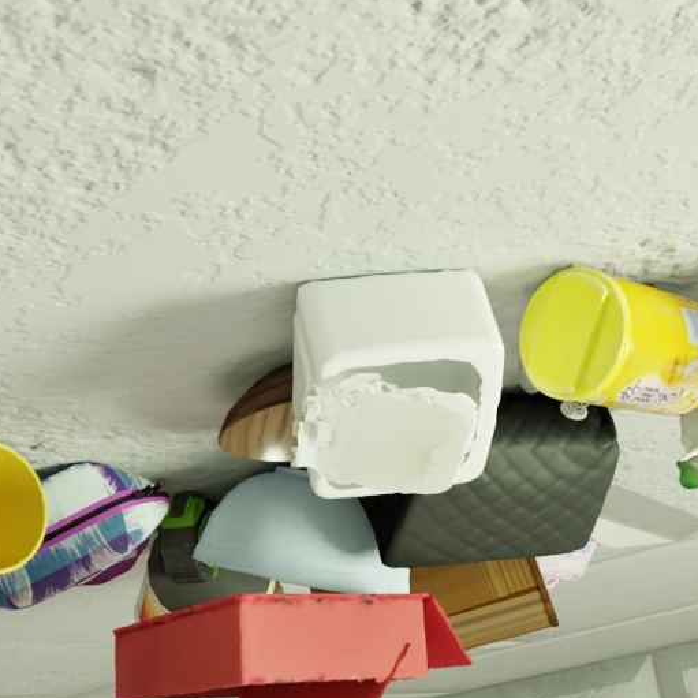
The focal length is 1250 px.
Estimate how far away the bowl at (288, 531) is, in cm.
87.0
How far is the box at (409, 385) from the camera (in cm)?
60.4
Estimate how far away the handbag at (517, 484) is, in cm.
82.0
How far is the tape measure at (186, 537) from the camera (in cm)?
90.9
